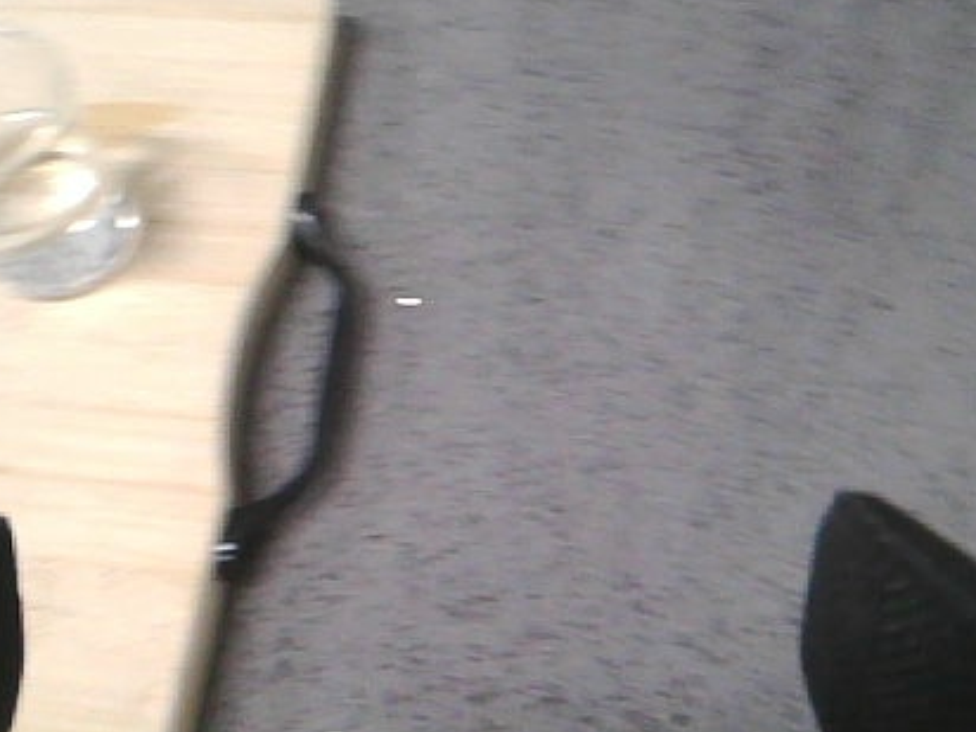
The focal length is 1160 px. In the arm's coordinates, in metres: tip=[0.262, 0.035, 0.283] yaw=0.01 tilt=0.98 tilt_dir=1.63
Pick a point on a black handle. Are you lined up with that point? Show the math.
Black handle: pixel (257, 510)
Where the gripper would land if it went straight down: below the image
Error right in the image ≈ -0.055 m
Error up in the image ≈ 0.078 m
Image right, in the arm's axes = (cos(yaw), sin(yaw)) = (cos(0.01), sin(0.01)) = (1.000, 0.010)
Image up, in the arm's axes = (-sin(yaw), cos(yaw)) = (-0.010, 1.000)
Move = error right × image right + error up × image up = -0.055 × (1.000, 0.010) + 0.078 × (-0.010, 1.000) = (-0.056, 0.077) m
New position = tip + move = (0.262, 0.035) + (-0.056, 0.077) = (0.206, 0.112) m
Distance to move = √((-0.056)² + 0.077²) = 0.095 m
Lined up (within 0.02 m)? 0.095 ≥ 0.02, so no
